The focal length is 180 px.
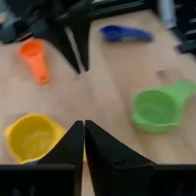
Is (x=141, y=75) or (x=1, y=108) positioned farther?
(x=141, y=75)

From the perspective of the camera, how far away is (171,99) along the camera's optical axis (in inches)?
12.21

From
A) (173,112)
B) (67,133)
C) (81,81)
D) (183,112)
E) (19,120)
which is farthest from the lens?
(81,81)

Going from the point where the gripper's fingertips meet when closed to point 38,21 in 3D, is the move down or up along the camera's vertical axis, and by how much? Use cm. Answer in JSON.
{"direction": "up", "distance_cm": 11.6}

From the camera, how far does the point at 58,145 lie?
0.070 metres

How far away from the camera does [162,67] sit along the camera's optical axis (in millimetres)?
407

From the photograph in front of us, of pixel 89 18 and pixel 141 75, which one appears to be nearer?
pixel 89 18

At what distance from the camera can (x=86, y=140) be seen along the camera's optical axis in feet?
0.302

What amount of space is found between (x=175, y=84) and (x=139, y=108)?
0.241 feet

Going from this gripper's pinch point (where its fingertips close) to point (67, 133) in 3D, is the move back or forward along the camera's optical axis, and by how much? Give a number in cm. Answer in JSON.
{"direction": "back", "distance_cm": 2.4}

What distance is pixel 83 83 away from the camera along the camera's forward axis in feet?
1.261

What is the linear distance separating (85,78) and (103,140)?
0.322m

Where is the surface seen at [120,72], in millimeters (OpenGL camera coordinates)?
(49, 56, -400)

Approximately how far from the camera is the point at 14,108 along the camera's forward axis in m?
0.345

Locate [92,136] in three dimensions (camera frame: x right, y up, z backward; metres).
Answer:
(-0.003, -0.018, -0.084)

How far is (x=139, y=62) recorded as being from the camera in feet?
1.377

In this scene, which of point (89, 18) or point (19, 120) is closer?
point (89, 18)

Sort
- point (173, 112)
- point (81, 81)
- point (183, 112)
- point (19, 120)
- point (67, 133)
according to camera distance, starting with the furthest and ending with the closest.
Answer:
point (81, 81) → point (183, 112) → point (173, 112) → point (19, 120) → point (67, 133)

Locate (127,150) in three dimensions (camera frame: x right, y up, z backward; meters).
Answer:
(0.011, -0.020, -0.071)

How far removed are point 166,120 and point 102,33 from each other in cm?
28.1

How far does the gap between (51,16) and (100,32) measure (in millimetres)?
276

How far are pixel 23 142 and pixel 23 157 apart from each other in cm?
2.7

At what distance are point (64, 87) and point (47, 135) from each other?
129 millimetres

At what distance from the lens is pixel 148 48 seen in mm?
451

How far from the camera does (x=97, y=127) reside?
9.5 cm

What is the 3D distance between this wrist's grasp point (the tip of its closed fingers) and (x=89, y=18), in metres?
0.169

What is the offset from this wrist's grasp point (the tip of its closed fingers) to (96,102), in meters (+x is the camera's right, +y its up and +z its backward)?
(0.004, 0.012, -0.243)
